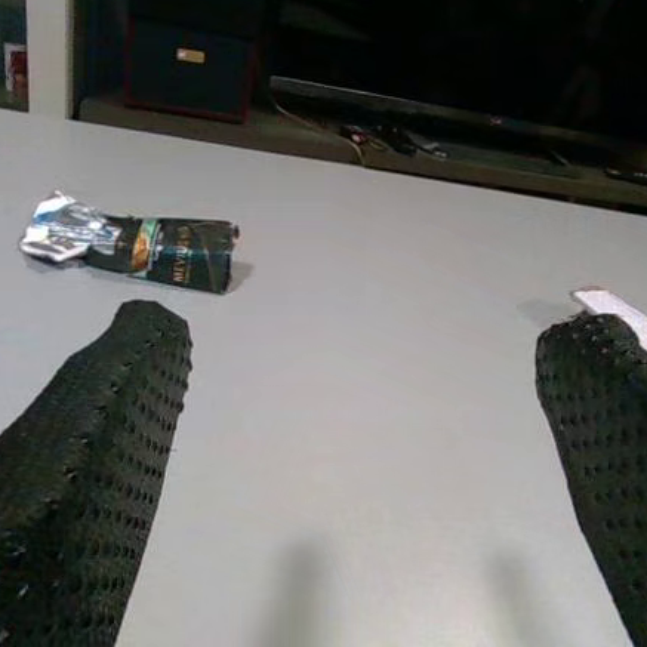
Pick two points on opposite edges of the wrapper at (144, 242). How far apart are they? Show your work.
True size ≈ 12.5 cm
Edge pixels: (32, 223), (230, 258)
Apparent size = √((230 - 32)² + (258 - 223)²) = 201 px
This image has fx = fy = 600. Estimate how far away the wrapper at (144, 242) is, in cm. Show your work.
Distance = focal length · true size / apparent size = 600 · 12.5 / 201 = 37.3 cm
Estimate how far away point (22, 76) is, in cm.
103.0
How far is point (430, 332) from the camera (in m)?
0.38
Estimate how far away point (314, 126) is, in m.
1.22
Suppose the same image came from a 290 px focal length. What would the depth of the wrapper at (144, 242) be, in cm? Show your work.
Distance = focal length · true size / apparent size = 290 · 12.5 / 201 = 18.0 cm
